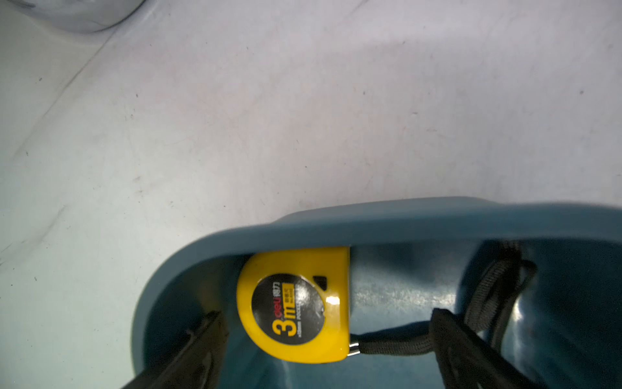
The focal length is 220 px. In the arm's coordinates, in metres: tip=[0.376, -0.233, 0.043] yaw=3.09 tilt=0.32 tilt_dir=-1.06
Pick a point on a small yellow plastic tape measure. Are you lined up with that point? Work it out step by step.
Small yellow plastic tape measure: at (292, 285)
Where the gripper would land: (318, 317)
Gap right in the picture ≈ -0.010 m
Gap up in the picture ≈ 0.016 m
Picture right, in the arm's axes = (cos(yaw), sin(yaw)) = (cos(3.09), sin(3.09)) = (-0.999, 0.052)
Picture up, in the arm's axes = (-sin(yaw), cos(yaw)) = (-0.052, -0.999)
Move = gap right × picture right + gap up × picture up = -0.010 × (-0.999, 0.052) + 0.016 × (-0.052, -0.999) = (0.009, -0.017) m
Target = tip + move = (0.376, -0.233) + (0.009, -0.017) = (0.385, -0.250) m
Distance to move = √(0.009² + (-0.017)²) = 0.019 m
Lined up (within 0.02 m)? 0.019 < 0.02, so yes
